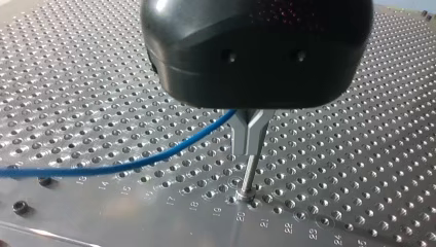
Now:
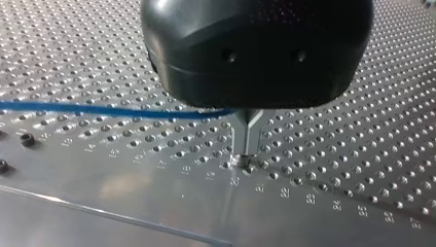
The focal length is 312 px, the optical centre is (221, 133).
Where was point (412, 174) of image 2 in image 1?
[411, 205]
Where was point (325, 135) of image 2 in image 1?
[327, 165]
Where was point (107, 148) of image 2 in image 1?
[119, 185]
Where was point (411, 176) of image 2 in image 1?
[410, 207]
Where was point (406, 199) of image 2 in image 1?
[405, 232]
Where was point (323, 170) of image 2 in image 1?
[325, 203]
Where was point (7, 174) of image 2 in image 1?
[27, 215]
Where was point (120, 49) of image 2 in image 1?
[129, 79]
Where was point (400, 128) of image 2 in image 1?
[400, 155]
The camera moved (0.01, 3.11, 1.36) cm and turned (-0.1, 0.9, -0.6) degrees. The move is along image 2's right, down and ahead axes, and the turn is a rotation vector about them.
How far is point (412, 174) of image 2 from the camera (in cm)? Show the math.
Same point in image 1: (411, 205)
Lens distortion: small
With the camera's turn undone = (411, 205) rotated by (0.1, -0.9, 0.6) degrees = (404, 206)
Parallax in y = 206 − 174 = 32 px
Pixels from centre = 206 − 133 = 73 px
Depth = (focal length × move down − pixels from centre × move ahead) ÷ parallax = (312 × 3.11 − 73 × 1.36) ÷ 32 = (970.32 − 99.28) ÷ 32 = 871.04 ÷ 32 = 27.2 cm
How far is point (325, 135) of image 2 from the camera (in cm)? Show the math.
Same point in image 1: (327, 165)
Lens distortion: small
With the camera's turn undone = (327, 165) rotated by (0.1, -0.9, 0.6) degrees = (321, 165)
Parallax in y = 165 − 135 = 30 px
Pixels from centre = 165 − 133 = 32 px
Depth = (focal length × move down − pixels from centre × move ahead) ÷ parallax = (312 × 3.11 − 32 × 1.36) ÷ 30 = (970.32 − 43.52) ÷ 30 = 926.8 ÷ 30 = 30.9 cm
